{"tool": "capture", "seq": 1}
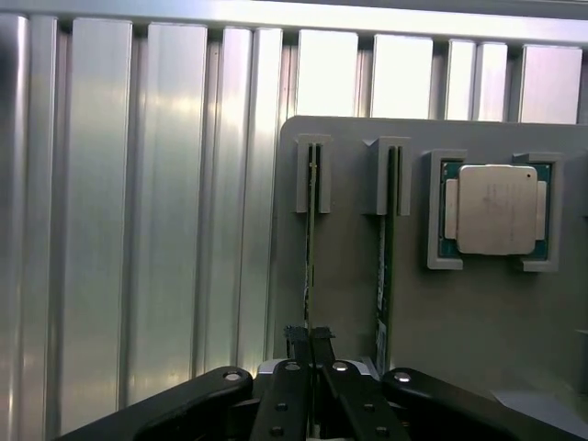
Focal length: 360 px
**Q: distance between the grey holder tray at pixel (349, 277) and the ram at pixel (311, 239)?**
37mm

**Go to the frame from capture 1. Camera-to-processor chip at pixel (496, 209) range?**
171mm

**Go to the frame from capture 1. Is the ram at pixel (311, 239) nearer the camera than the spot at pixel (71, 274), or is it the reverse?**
the ram at pixel (311, 239)

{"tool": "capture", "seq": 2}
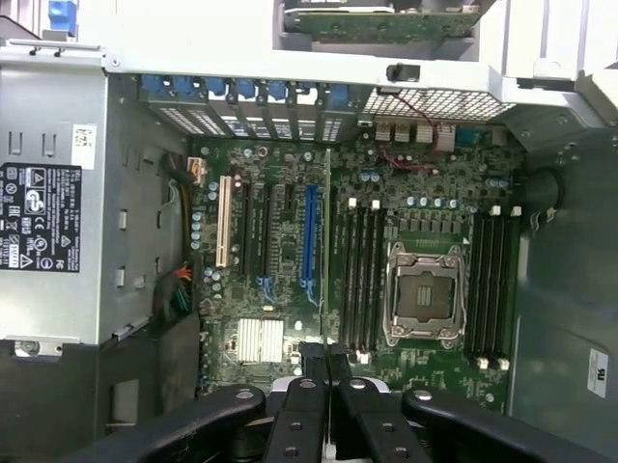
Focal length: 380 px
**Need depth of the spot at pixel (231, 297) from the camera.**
374mm

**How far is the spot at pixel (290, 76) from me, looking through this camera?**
217mm

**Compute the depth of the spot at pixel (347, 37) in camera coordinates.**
348mm

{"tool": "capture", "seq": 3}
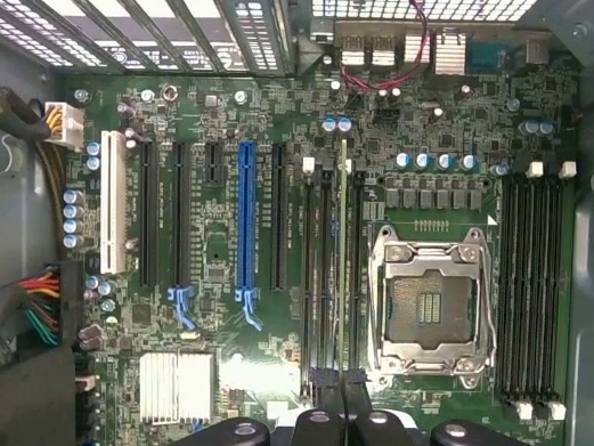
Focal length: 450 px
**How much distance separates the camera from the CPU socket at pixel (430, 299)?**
276mm

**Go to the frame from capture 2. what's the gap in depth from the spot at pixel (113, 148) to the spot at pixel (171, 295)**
78mm

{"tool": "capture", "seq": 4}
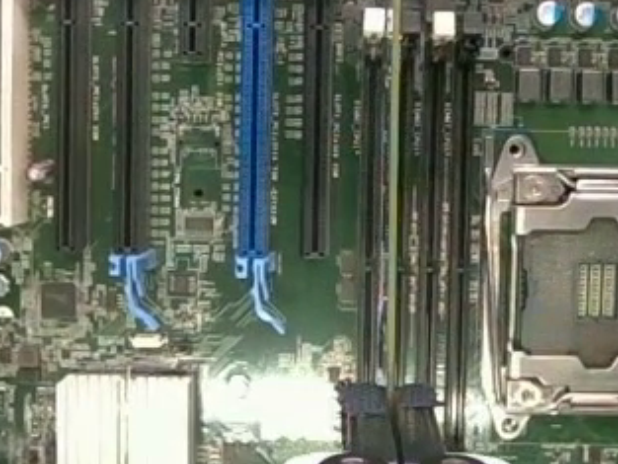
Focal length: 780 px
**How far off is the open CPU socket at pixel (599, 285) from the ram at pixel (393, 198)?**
76mm

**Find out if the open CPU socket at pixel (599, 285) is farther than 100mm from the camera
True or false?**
true

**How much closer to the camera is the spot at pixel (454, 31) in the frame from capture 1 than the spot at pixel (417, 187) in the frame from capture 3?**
88mm

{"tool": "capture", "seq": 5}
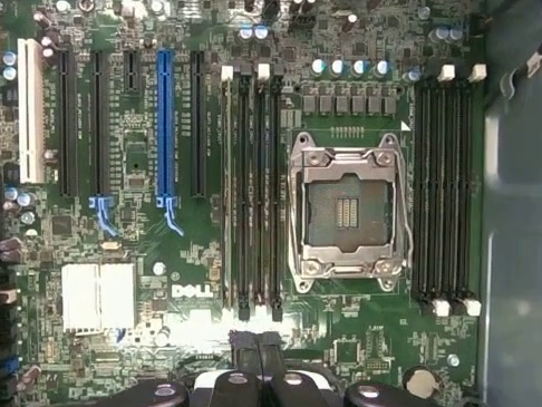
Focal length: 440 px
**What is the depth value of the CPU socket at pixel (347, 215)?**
292mm

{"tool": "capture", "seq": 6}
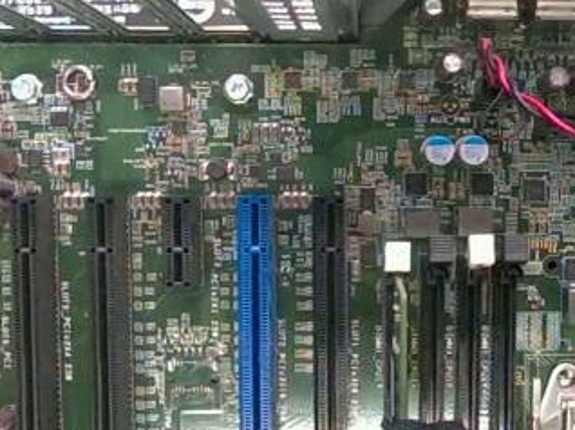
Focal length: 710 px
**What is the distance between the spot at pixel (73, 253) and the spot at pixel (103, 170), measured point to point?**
25mm

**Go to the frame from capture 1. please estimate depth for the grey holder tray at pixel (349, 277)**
187mm

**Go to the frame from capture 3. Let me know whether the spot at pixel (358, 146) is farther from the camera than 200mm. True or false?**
true

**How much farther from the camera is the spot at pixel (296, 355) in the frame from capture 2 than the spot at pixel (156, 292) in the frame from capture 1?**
180mm

